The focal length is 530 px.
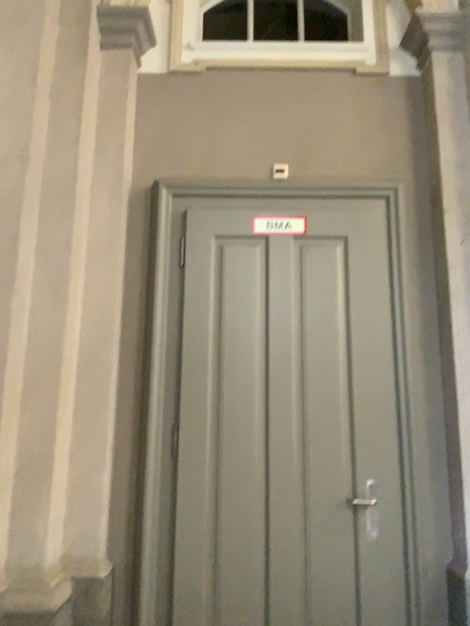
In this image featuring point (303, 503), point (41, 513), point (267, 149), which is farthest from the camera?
point (267, 149)

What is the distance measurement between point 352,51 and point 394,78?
30cm

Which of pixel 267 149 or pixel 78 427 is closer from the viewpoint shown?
pixel 78 427

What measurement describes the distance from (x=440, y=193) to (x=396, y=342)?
857 millimetres

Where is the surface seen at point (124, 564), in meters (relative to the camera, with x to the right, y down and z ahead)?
(-0.55, 1.25, 2.58)

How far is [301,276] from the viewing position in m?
2.82

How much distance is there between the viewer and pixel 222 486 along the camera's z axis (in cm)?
259

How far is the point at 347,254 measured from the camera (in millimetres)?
2859

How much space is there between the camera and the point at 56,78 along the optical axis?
272 centimetres

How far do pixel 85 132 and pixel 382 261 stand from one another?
1.73m

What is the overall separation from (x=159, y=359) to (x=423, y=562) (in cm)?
167

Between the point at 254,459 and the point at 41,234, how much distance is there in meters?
1.53

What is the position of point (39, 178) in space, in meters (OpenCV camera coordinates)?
(-0.97, -0.66, 2.60)

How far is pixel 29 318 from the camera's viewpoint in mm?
2441

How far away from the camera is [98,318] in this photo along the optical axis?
9.05 ft

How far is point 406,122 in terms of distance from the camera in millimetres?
3143

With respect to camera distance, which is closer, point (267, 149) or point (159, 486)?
point (159, 486)

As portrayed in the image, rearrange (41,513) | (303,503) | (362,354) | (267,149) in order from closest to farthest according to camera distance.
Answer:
(41,513), (303,503), (362,354), (267,149)

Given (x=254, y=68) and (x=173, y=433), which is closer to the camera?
(x=173, y=433)

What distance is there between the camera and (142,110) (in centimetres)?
314

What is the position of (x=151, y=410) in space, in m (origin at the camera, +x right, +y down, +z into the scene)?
(-0.43, 0.51, 2.69)

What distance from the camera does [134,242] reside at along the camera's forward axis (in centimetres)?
294

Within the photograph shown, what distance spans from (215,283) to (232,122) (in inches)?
41.0
